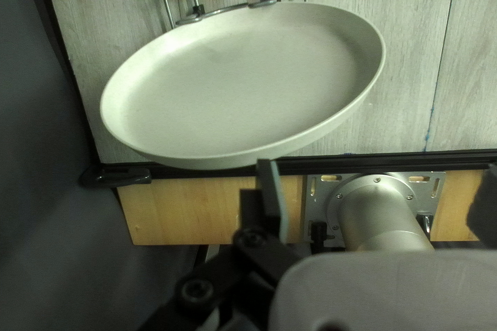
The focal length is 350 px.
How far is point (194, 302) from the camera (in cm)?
9.2
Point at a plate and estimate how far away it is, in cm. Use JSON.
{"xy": [248, 84], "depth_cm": 33.8}
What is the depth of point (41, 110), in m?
0.446
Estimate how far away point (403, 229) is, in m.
0.384
